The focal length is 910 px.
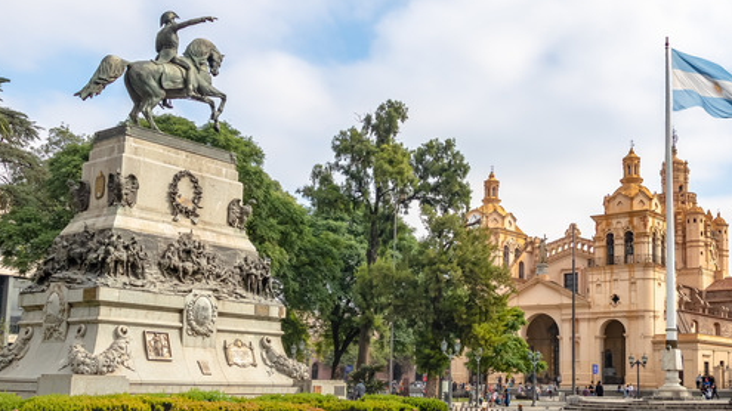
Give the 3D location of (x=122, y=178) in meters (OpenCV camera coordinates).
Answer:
(-5.28, -0.59, 19.78)

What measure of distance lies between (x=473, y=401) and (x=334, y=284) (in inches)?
391

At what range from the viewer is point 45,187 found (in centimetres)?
3698

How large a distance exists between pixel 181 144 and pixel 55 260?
12.7ft

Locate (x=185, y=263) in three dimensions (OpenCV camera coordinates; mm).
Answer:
(-3934, 1275, 19898)

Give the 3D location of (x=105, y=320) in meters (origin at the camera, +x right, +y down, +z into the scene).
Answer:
(-5.08, 2.24, 17.88)

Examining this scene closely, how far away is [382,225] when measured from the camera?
49.9 metres

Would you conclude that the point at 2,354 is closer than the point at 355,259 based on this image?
Yes

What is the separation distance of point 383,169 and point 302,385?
27.1 meters

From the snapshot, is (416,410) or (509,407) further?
(509,407)

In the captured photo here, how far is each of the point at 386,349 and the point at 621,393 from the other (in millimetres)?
18177

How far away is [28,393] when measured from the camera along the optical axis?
679 inches

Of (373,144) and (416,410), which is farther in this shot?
(373,144)

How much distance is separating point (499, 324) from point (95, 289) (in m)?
30.0

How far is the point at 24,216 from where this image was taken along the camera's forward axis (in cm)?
3673

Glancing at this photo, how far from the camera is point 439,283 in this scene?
138ft

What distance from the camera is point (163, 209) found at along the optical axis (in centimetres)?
2052

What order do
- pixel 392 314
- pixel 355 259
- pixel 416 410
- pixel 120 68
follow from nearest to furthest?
pixel 416 410, pixel 120 68, pixel 392 314, pixel 355 259

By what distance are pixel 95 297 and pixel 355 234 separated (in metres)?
34.6

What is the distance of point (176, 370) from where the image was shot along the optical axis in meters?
18.5

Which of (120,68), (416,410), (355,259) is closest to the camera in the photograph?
(416,410)

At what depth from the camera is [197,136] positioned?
38385mm

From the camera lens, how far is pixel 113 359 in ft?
56.7
